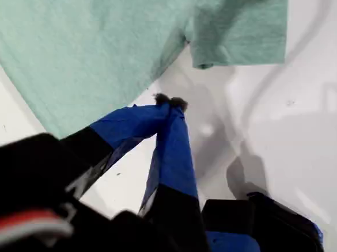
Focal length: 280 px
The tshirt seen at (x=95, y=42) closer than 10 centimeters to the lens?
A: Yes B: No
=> B
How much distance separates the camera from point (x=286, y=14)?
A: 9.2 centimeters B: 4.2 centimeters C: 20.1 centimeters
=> C
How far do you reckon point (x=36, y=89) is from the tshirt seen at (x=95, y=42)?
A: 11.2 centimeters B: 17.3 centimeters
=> A
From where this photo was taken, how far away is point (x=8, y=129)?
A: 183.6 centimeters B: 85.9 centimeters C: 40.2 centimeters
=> C
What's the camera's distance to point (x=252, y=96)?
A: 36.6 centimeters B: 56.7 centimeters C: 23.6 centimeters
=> C
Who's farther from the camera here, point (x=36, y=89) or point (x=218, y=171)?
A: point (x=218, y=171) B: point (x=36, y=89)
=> B
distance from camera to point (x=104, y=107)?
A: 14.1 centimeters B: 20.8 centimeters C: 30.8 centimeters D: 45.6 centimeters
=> C
